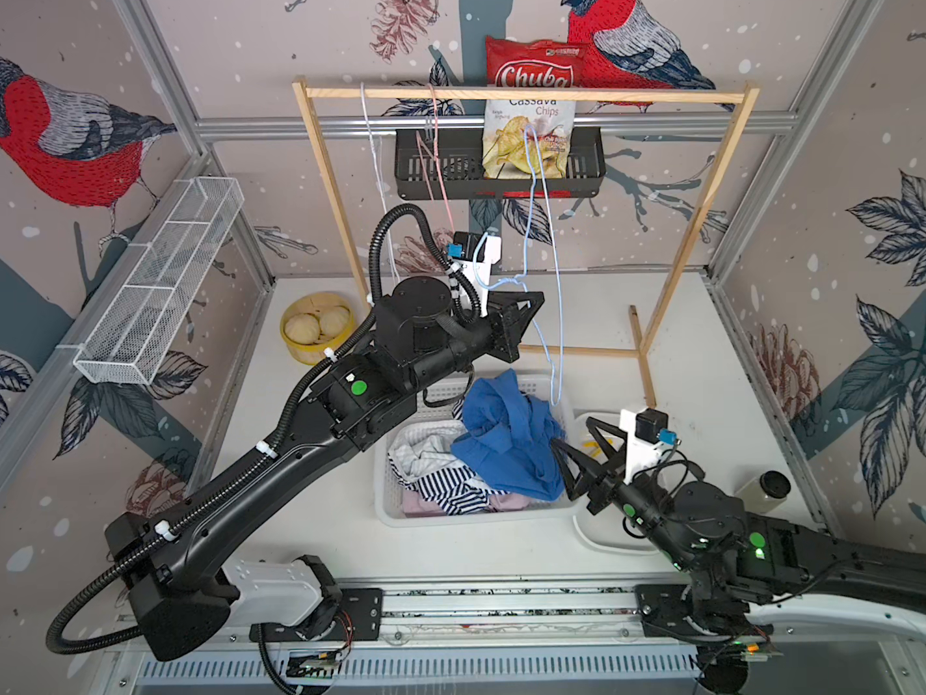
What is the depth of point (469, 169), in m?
1.08
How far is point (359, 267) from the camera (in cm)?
90.7
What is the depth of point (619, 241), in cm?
124.9
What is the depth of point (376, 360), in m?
0.51
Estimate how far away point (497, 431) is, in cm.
79.6
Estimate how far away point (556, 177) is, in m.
0.90
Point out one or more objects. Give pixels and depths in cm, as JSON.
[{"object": "white wire mesh shelf", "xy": [192, 237], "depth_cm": 87.4}]
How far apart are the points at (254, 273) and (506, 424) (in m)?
0.81
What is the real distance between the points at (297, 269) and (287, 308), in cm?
21.5
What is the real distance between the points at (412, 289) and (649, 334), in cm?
69.2
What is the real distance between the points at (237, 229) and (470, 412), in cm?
71.1
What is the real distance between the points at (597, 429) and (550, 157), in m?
0.50
